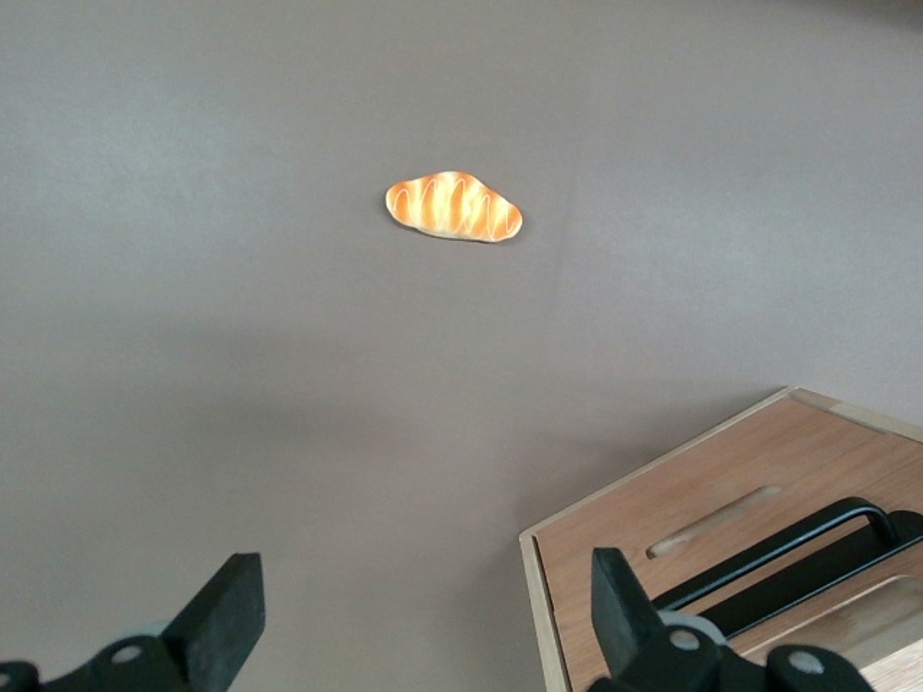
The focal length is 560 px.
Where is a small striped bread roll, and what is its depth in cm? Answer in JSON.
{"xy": [453, 209], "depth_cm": 53.0}
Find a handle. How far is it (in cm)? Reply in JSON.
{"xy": [808, 545], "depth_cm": 36.4}
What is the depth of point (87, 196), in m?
0.560
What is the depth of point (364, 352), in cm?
58.3
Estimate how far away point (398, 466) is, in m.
0.601
